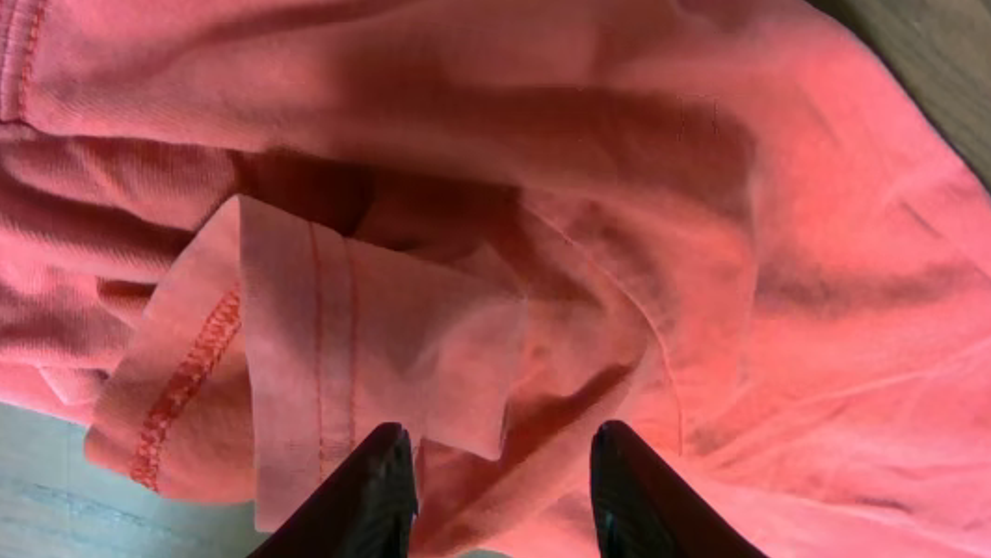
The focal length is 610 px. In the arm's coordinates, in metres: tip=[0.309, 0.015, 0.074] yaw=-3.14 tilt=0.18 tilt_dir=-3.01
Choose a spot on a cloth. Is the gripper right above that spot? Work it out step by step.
Cloth: pixel (437, 166)
Going straight down, the gripper lands at: (457, 283)
Error right in the picture ≈ -0.002 m
Error up in the picture ≈ 0.023 m
Picture right, in the arm's axes = (cos(yaw), sin(yaw)) = (cos(-3.14), sin(-3.14)) = (-1.000, -0.002)
Picture up, in the arm's axes = (-sin(yaw), cos(yaw)) = (0.002, -1.000)
Move = error right * picture right + error up * picture up = -0.002 * (-1.000, -0.002) + 0.023 * (0.002, -1.000) = (0.002, -0.023) m
Goal = tip + move = (0.309, 0.015) + (0.002, -0.023) = (0.311, -0.008) m
Length of the move = sqrt(0.002^2 + (-0.023)^2) = 0.023 m
Lined up (within 0.02 m)? 0.023 >= 0.02, so no
